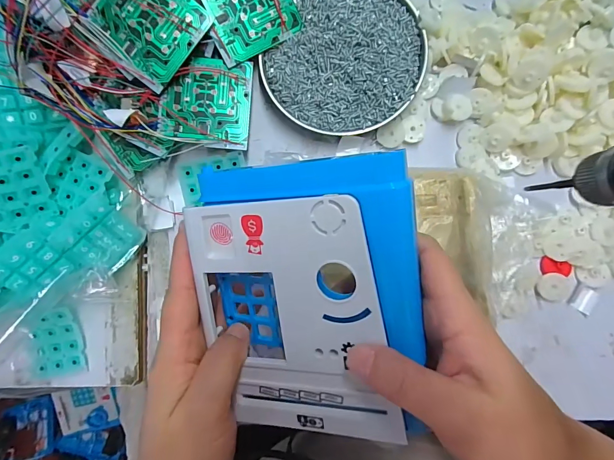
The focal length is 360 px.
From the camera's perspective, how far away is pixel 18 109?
10.42 inches

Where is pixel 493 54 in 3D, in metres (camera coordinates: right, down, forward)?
(0.154, -0.145, 0.290)

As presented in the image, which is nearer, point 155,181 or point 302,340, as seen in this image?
point 302,340

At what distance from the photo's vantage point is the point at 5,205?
259mm

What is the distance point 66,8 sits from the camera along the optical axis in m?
0.239

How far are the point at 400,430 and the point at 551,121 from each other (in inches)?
10.26

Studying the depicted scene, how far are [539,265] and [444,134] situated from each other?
134mm

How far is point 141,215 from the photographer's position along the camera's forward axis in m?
0.307

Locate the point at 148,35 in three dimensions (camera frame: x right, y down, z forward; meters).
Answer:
(-0.121, -0.149, 0.259)

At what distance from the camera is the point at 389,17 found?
0.942ft

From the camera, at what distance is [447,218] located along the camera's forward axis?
0.283 metres

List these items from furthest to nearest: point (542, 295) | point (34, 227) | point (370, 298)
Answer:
point (542, 295), point (34, 227), point (370, 298)

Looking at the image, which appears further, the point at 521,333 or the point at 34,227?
the point at 521,333

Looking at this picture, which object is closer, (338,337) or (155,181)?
(338,337)

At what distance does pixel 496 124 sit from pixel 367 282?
0.204 metres

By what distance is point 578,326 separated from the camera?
308mm

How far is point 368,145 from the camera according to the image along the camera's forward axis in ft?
1.025

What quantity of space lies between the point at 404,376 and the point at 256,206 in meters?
0.111

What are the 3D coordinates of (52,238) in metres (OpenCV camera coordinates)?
(-0.189, 0.006, 0.258)

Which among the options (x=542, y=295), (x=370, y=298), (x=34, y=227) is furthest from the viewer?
(x=542, y=295)

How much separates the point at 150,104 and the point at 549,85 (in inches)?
12.60

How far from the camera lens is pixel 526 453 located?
0.551 feet

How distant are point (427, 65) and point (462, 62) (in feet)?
0.108
